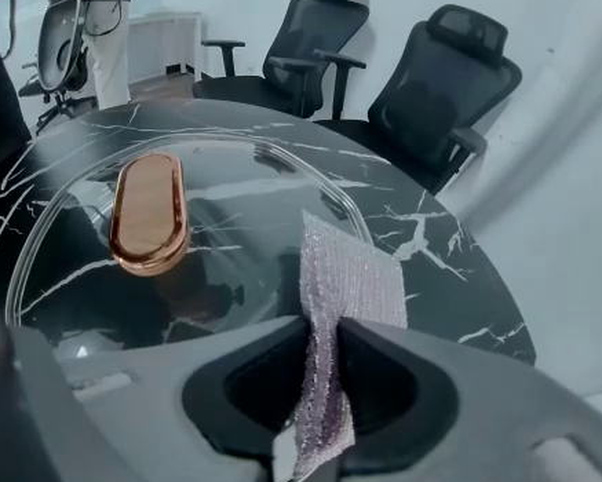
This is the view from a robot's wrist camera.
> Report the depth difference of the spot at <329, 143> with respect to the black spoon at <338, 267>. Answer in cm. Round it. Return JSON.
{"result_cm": null}
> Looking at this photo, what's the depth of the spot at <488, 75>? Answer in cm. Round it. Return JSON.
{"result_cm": 44}
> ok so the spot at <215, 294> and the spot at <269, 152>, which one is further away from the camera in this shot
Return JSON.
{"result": "spot at <269, 152>"}
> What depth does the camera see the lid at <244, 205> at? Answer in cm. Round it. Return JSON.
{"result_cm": 19}
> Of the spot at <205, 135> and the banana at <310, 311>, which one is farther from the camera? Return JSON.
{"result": null}
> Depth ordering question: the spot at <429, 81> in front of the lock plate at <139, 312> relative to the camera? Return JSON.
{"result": null}
